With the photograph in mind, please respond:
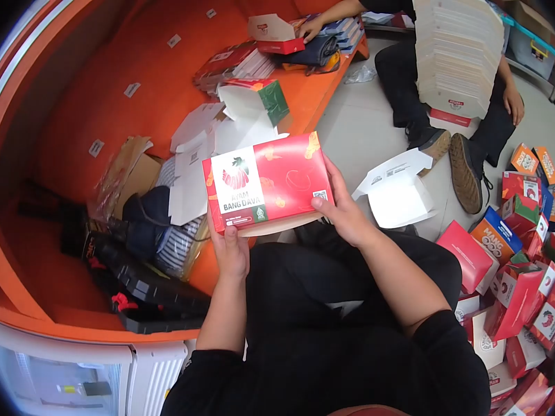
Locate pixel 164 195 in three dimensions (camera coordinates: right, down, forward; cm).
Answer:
(-34.3, -4.1, 58.7)

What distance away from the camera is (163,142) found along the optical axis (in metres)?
0.925

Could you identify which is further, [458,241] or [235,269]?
[458,241]

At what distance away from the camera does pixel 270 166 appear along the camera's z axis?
0.289 meters

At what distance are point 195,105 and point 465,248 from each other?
120.7 centimetres

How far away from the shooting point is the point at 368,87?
0.818 m

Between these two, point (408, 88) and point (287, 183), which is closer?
point (287, 183)

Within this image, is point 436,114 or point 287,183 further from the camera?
point 436,114

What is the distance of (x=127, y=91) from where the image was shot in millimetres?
645

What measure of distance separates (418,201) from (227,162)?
573 mm

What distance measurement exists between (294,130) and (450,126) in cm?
57.7

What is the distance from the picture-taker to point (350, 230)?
27.6cm

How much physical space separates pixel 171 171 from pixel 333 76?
0.683 m

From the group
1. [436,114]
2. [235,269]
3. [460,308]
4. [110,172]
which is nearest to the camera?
[235,269]

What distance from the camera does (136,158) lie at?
63.2cm

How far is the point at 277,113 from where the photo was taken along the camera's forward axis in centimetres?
50.0

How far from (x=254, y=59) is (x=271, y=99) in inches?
19.36

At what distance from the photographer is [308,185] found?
285mm

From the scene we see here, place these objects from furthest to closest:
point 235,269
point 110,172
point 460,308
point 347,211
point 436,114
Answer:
point 110,172 > point 436,114 > point 460,308 > point 235,269 > point 347,211

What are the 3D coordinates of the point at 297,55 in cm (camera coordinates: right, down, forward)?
(7.5, -62.0, 70.8)

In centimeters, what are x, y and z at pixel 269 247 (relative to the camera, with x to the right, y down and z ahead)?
(-2.0, 9.3, 50.7)

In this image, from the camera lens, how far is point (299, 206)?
28.8 cm

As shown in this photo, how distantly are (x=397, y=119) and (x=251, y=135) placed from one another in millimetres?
574
